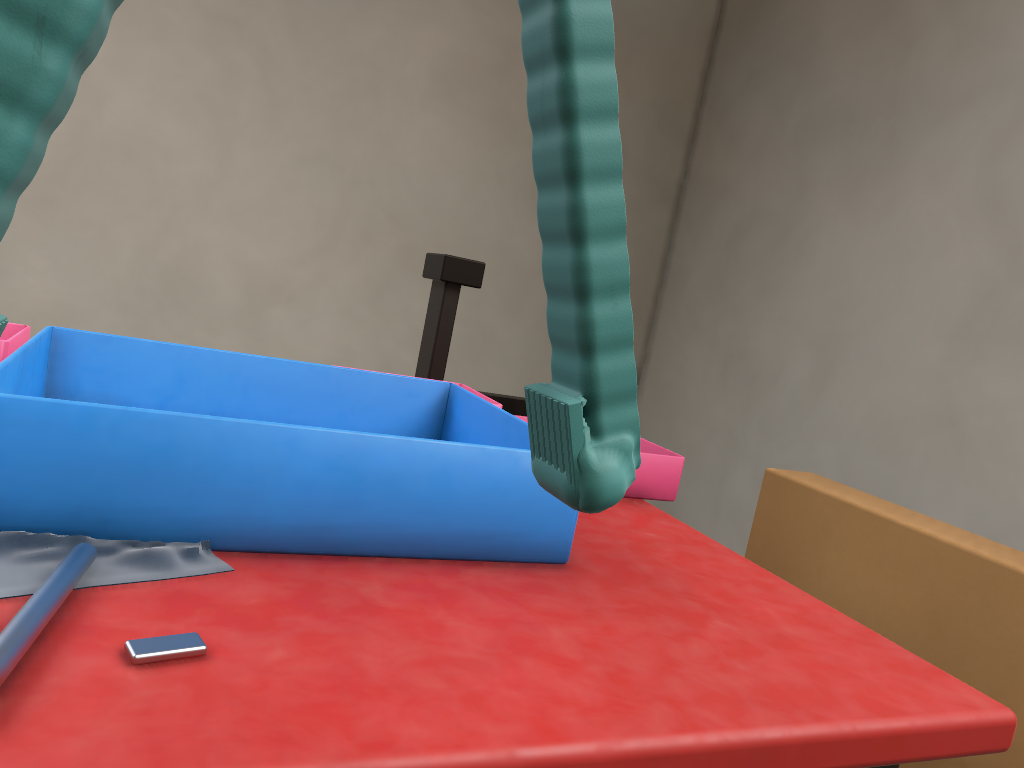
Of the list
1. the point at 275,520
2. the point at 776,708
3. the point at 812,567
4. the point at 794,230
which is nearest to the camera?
the point at 776,708

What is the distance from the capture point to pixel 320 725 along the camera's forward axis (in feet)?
1.615

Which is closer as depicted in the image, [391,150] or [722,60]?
[391,150]

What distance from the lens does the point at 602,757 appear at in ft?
1.753

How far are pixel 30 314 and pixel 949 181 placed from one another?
2916mm

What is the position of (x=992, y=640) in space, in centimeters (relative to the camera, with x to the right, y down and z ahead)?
(87.2, 46.5, 140.3)

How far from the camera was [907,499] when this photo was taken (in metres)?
2.260

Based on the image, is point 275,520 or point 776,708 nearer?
point 776,708

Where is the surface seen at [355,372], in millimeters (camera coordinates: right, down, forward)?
(-249, -18, 1232)

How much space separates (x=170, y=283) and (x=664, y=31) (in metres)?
2.255

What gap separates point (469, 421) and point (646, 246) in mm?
2441

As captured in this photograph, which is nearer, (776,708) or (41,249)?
(776,708)

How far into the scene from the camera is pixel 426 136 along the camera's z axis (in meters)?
2.976

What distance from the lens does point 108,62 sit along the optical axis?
2.521 m

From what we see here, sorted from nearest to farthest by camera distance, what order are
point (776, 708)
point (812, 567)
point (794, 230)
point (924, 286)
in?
point (776, 708)
point (812, 567)
point (924, 286)
point (794, 230)

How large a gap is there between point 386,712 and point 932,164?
2426 millimetres

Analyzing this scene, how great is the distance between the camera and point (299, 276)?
9.452 feet

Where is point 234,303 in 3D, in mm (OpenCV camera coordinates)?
(-1007, -292, 2807)

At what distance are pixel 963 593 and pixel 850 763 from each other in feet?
3.298

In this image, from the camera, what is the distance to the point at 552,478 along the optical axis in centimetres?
29.3

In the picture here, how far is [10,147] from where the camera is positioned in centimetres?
19.9

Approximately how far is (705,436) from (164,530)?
8.645 ft

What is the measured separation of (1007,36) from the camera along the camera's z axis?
7.119ft
